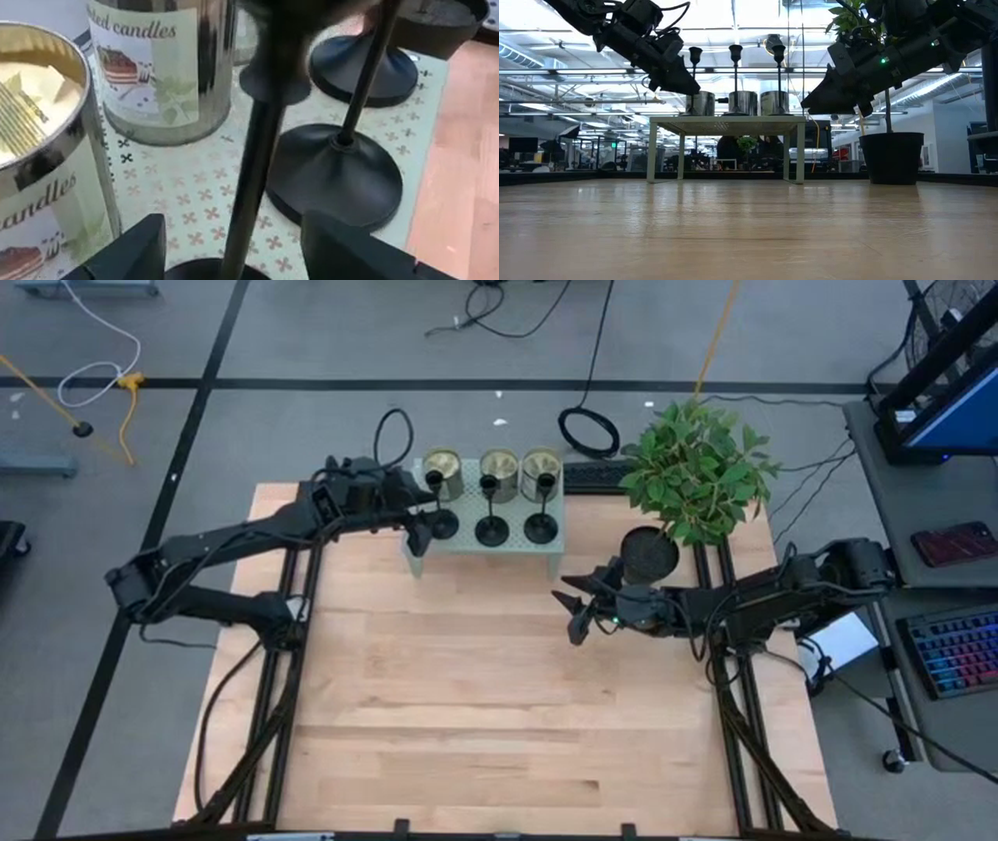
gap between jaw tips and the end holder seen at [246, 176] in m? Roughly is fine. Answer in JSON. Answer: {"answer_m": 0.03}
